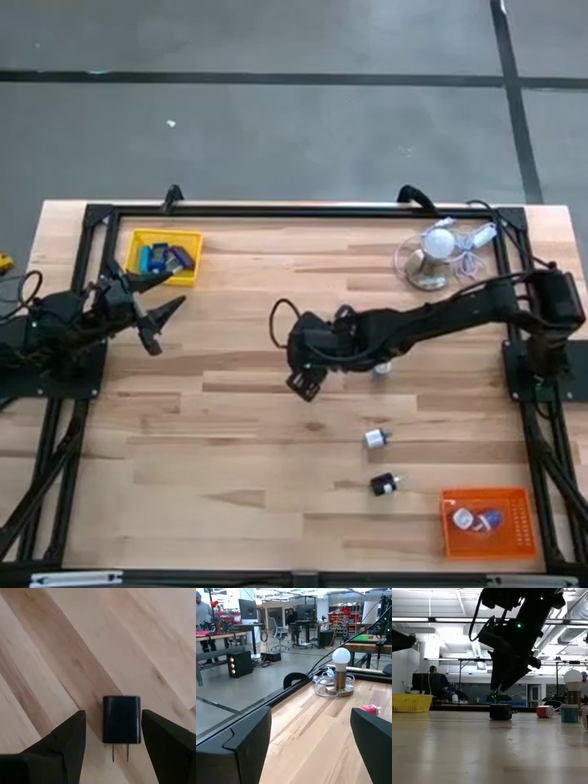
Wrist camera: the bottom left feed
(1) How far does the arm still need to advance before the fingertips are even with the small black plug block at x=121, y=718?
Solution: 0.026 m
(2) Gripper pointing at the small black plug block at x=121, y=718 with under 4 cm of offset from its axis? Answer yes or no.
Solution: Yes
